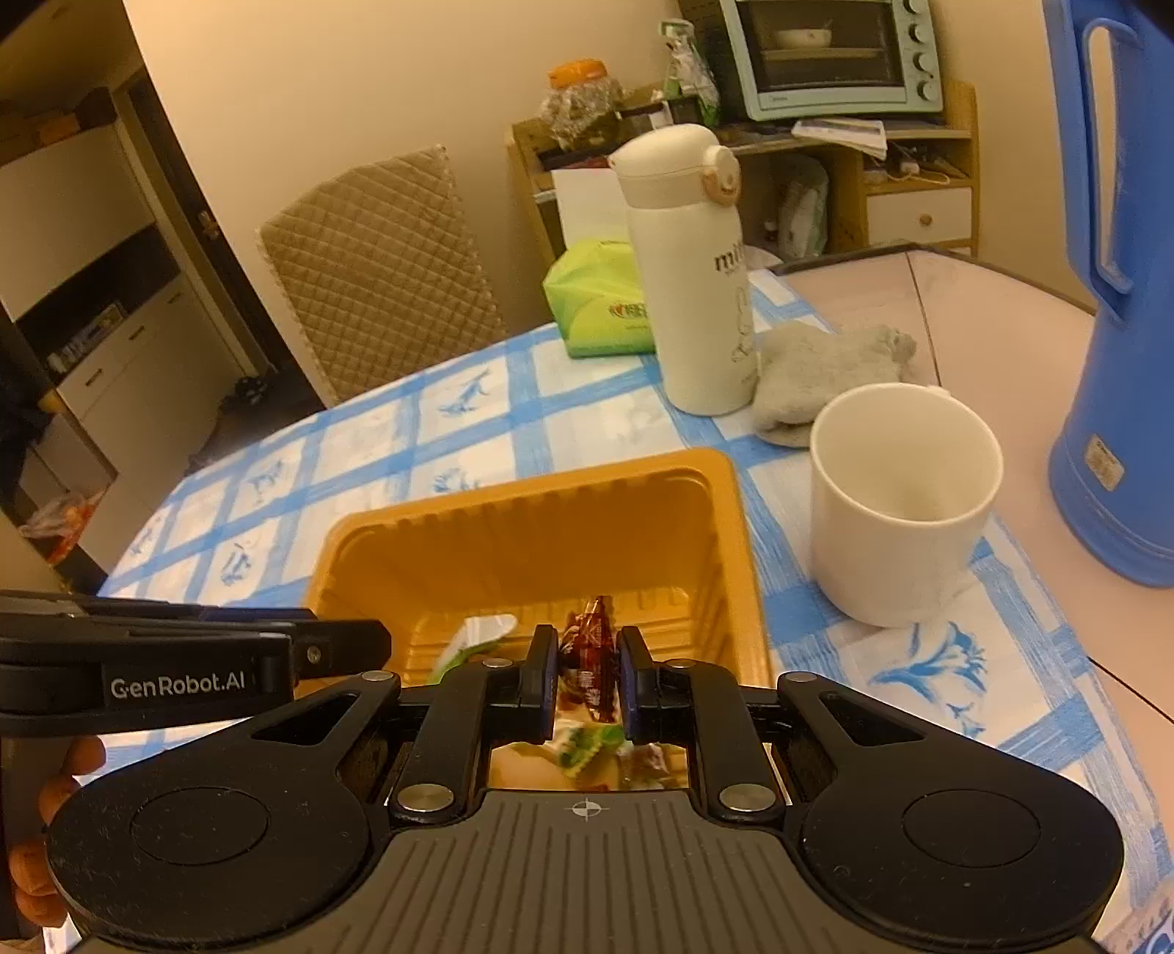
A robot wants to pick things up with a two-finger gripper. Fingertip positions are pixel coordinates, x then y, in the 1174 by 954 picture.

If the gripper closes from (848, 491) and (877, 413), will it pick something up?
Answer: No

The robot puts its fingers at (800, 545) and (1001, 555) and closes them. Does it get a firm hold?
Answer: Yes

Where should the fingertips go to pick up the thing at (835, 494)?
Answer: [[803, 476], [993, 520]]

